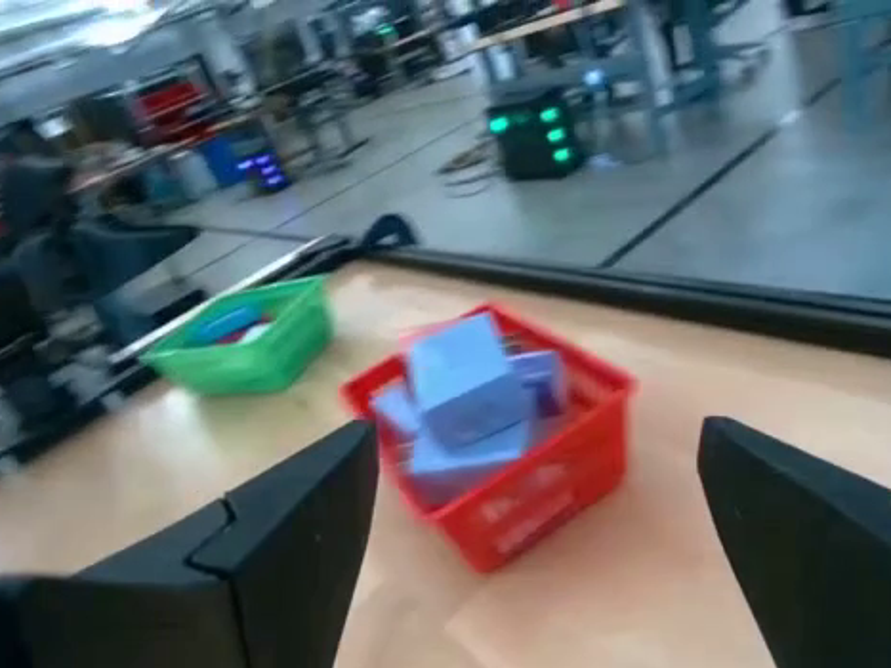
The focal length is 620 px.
Question: In the wrist view, how should the gripper be shifted to sit in line with the red basket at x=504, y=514?
(1) 0.4 cm left and 10.9 cm up
(2) 0.4 cm left and 10.9 cm down
Answer: (2)

Question: Which way is the blue block at x=472, y=397 from the fingertips, left or right, and how far?
Answer: 1.8 cm left

Question: How much approach distance remains between the fingertips and the red basket?
(1) 12.9 cm
(2) 7.1 cm
(3) 23.4 cm
(4) 3.9 cm
Answer: (1)

Question: How much more forward travel do the fingers need to be level with the blue block at x=472, y=397?
(1) 14.8 cm
(2) 29.1 cm
(3) 57.2 cm
Answer: (1)

